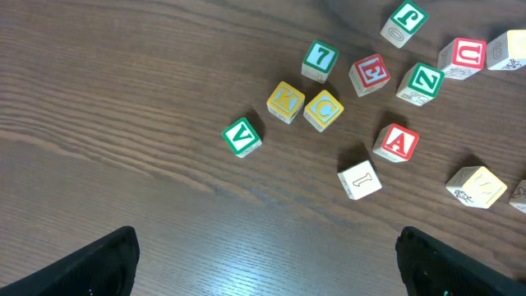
Q1. Between saying the wooden cube at [370, 75] is on the photo's right and saying it is on the photo's left, which is the mistake, the first or the second?
A1. The second.

Q2. If the frame stays fixed, which way must the picture move to put the wooden cube at [370, 75] in the centre, right or left?
A2. Left.

